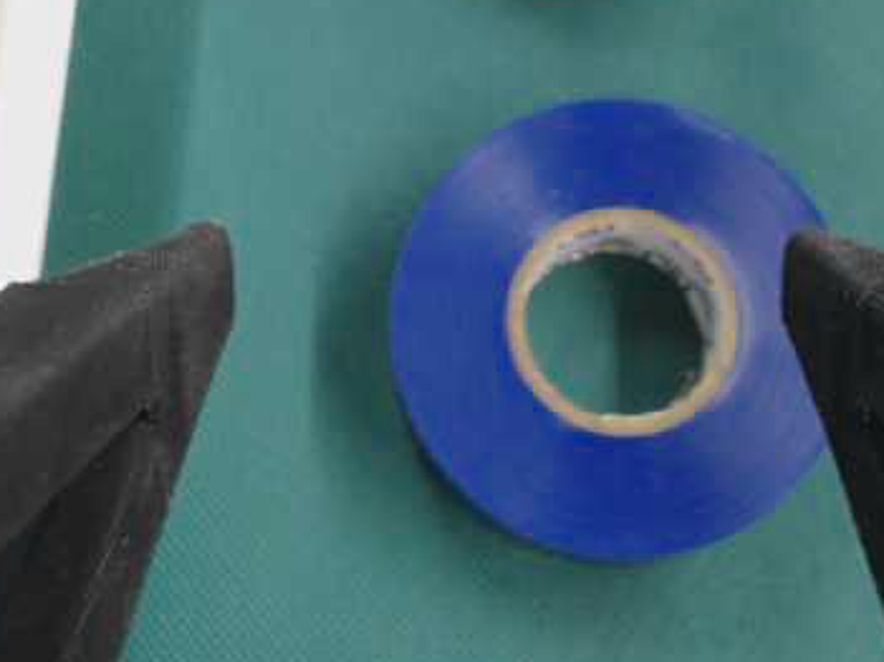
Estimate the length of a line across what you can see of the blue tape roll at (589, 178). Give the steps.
Actual span ≈ 7.4 cm
Opposite edges: (607, 102), (607, 559)
Apparent span = 559 - 102 = 457 px
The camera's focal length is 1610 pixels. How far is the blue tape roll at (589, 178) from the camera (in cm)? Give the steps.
Distance from the camera = focal length · actual span / apparent span = 1610 · 7.4 / 457 = 26.1 cm
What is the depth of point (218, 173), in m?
0.278
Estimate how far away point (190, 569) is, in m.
0.259
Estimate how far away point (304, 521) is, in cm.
26.2
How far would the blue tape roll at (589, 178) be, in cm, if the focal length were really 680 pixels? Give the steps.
Distance from the camera = focal length · actual span / apparent span = 680 · 7.4 / 457 = 11.0 cm
